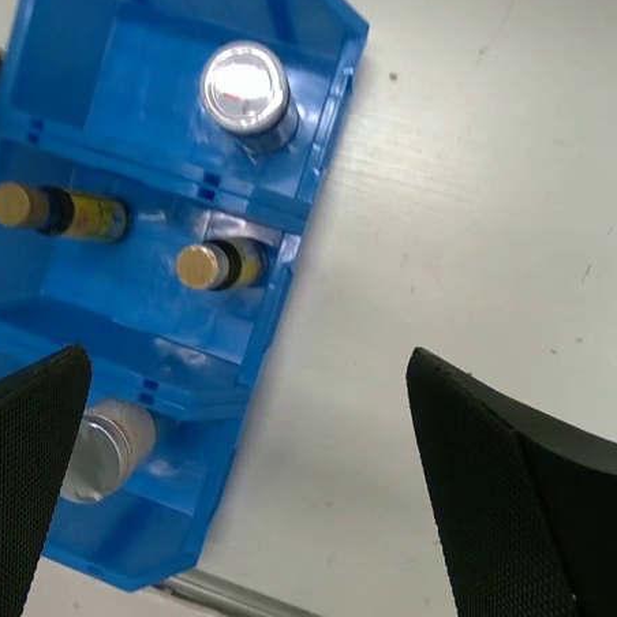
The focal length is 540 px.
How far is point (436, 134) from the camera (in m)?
0.45
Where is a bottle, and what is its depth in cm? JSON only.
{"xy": [55, 210], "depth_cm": 36.8}
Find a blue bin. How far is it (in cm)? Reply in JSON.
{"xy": [97, 112], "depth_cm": 48.3}
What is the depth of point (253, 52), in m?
0.37
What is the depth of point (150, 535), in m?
0.45
